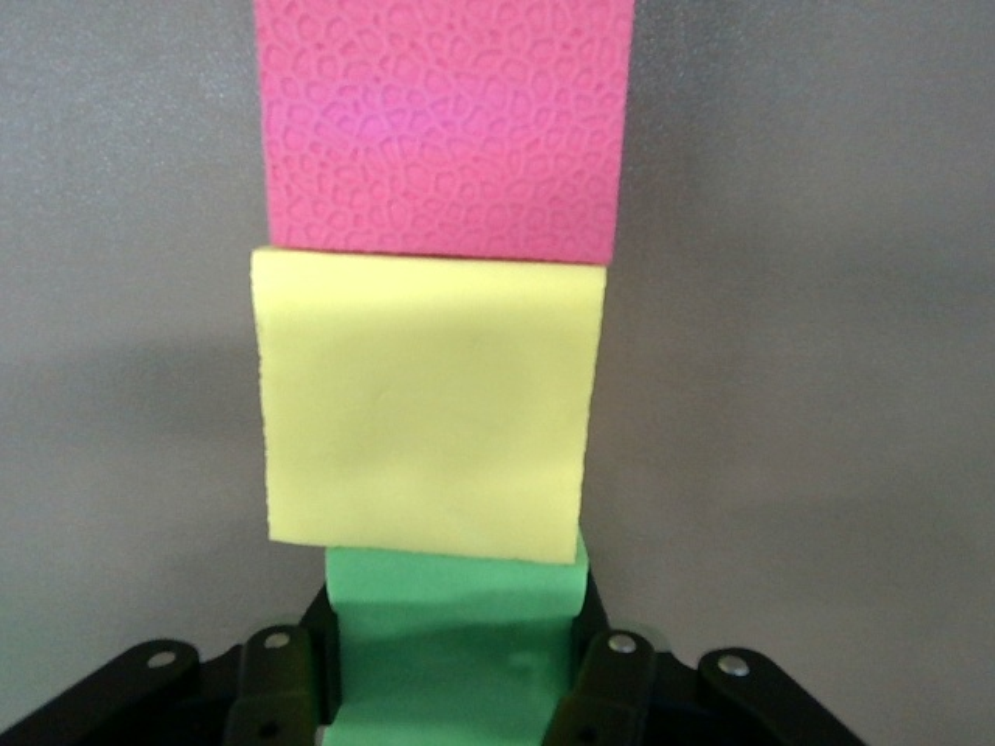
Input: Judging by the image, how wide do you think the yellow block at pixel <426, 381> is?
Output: Something like 5.6 cm.
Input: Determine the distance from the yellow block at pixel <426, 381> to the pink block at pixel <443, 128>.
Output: My estimate is 4.0 cm.
